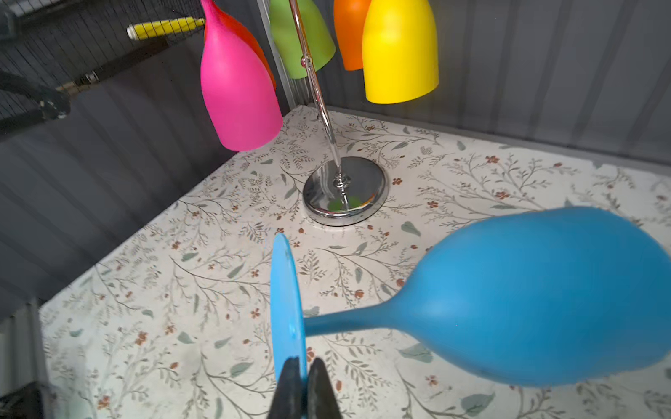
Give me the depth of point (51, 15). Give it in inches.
15.3
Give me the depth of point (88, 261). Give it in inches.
21.2
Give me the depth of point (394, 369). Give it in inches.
11.9
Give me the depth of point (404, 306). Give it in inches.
5.1
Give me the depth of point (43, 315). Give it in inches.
17.7
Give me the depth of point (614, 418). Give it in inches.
10.0
